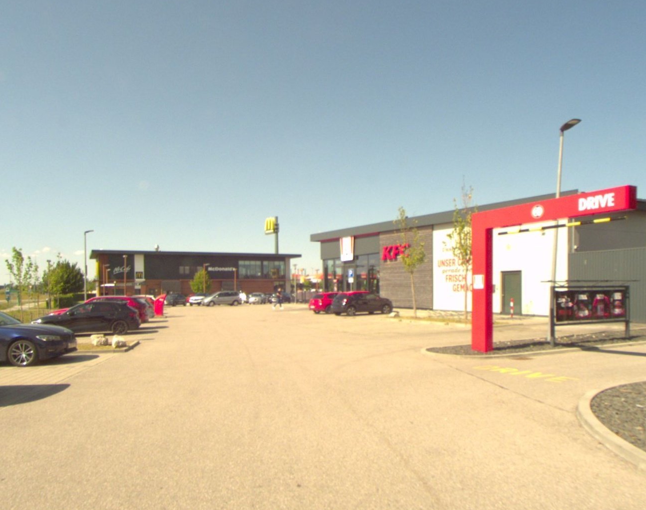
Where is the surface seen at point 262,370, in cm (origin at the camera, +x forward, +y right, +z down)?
(974, -138, 255)

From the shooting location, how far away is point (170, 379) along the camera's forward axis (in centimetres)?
876

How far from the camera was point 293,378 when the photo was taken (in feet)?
28.8

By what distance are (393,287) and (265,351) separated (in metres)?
20.7

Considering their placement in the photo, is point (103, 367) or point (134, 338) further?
point (134, 338)

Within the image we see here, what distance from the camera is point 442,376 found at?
877cm

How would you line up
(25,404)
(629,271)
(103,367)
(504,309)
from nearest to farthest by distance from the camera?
(25,404), (103,367), (629,271), (504,309)

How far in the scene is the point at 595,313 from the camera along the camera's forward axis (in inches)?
499

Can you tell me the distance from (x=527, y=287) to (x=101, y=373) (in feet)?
67.4

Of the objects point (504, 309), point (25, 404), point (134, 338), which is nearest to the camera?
point (25, 404)

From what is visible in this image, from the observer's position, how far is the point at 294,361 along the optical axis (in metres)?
11.1

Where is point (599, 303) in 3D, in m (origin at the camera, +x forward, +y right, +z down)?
(12.77, 7.23, 1.34)

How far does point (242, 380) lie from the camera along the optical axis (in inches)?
341

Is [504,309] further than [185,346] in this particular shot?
Yes

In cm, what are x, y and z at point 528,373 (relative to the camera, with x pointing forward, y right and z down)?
(913, 394, 233)

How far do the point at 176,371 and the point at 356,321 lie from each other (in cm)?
1512

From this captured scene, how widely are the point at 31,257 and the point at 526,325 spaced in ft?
113

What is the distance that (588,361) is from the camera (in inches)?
417

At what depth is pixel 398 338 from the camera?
626 inches

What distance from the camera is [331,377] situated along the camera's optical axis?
29.1 ft

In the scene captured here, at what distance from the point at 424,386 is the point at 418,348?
550cm

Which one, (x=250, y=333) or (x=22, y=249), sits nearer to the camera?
(x=250, y=333)

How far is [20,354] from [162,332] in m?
9.50
